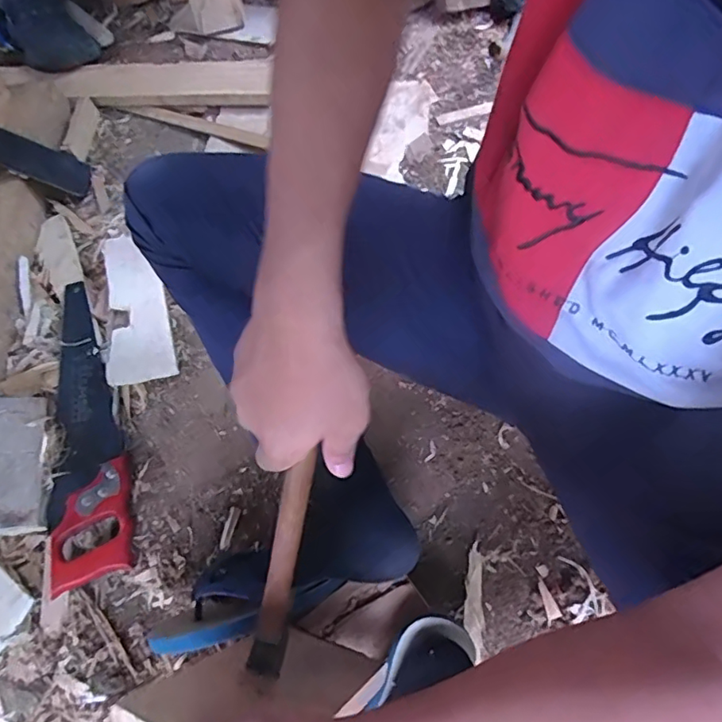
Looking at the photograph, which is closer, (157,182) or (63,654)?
(157,182)

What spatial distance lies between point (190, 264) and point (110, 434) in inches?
12.68

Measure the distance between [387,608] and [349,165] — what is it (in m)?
0.44

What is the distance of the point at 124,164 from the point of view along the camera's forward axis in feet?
3.00

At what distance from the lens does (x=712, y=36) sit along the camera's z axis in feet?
0.68

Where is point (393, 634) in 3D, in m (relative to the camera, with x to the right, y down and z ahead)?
(0.032, 0.268, 0.529)

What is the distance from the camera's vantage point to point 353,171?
0.28 metres

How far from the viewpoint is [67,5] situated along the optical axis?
1089 millimetres

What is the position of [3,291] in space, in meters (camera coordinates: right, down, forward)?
(-0.518, -0.100, 0.782)

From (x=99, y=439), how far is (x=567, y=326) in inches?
23.81

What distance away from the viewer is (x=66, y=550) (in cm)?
62.5

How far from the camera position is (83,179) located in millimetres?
885

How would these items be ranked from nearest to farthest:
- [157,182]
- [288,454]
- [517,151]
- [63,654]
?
[517,151] < [288,454] < [157,182] < [63,654]

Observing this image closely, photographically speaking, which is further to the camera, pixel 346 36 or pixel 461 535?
pixel 461 535

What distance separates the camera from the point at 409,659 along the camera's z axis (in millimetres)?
475

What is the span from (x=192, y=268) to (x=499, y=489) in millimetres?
410

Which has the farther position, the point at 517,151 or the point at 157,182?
the point at 157,182

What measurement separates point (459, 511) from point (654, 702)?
16.50 inches

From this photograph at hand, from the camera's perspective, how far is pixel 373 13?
0.945 ft

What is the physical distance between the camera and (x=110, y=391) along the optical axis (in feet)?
2.33

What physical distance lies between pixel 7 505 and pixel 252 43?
3.002ft

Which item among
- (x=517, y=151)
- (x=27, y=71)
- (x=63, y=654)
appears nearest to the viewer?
(x=517, y=151)

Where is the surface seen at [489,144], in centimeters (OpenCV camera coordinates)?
(8.1, -13.7, 34.2)
